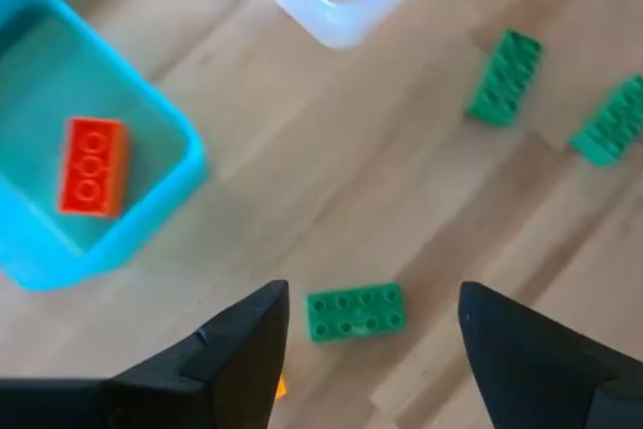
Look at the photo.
- Which side of the small orange block @ (x=96, y=159) is the green studded block @ (x=620, y=120) on in the image, left or right?
= right
- Does a forward translation of 9.7 centimeters leave the gripper's fingertips short of the point level with the small orange block @ (x=96, y=159)? (Y/N)
= Y
